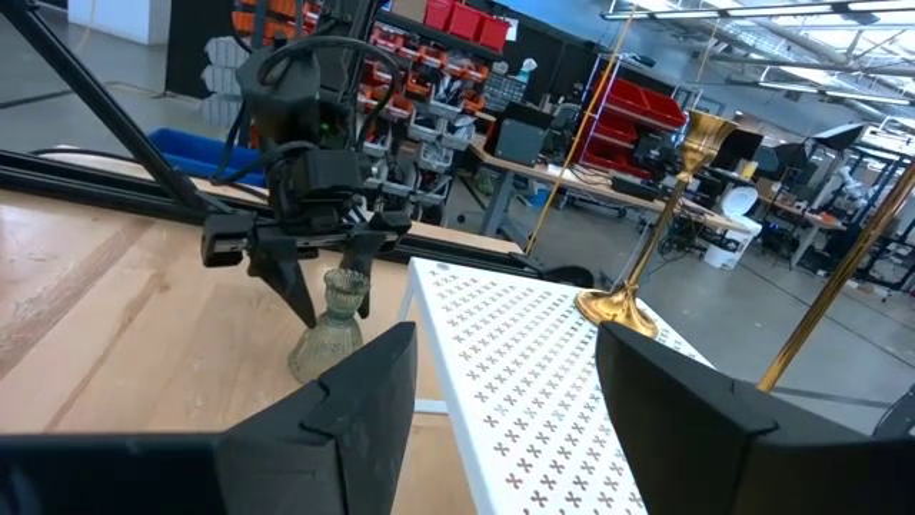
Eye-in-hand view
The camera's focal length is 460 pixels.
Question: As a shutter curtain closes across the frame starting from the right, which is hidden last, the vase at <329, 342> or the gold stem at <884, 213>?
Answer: the vase

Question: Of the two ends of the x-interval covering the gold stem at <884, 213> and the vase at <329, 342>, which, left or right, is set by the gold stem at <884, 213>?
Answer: right

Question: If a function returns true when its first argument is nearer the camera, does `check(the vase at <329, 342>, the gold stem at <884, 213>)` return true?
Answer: no

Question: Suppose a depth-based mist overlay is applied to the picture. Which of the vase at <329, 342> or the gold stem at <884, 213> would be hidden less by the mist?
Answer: the gold stem

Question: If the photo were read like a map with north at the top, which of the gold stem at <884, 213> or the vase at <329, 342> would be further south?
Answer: the vase

